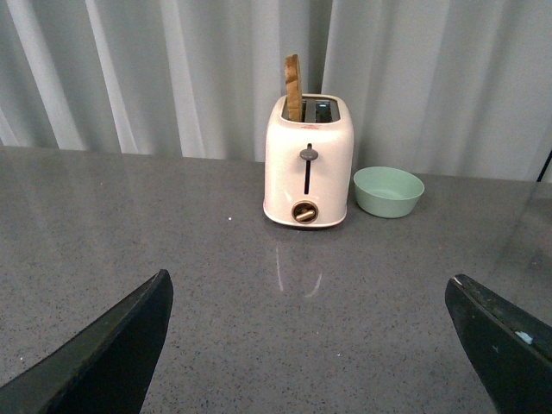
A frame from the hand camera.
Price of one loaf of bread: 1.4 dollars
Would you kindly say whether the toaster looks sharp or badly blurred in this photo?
The toaster looks reasonably sharp, with its lever and dial clearly visible.

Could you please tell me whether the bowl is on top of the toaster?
No, the bowl is sitting on the table beside the toaster.

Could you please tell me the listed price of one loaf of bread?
1.4 dollars

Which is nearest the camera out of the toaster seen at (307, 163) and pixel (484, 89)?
toaster seen at (307, 163)

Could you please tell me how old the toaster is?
Sorry, I can't tell its age.

